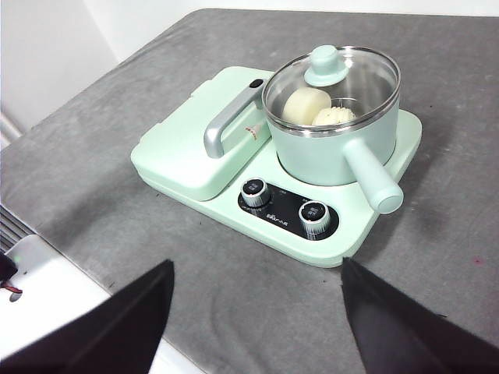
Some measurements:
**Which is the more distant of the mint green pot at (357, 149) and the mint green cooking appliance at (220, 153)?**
The mint green cooking appliance is deeper.

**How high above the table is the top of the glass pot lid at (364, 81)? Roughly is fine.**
Its top is 186 mm up.

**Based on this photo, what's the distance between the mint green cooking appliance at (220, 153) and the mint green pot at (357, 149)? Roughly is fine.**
My estimate is 177 mm.

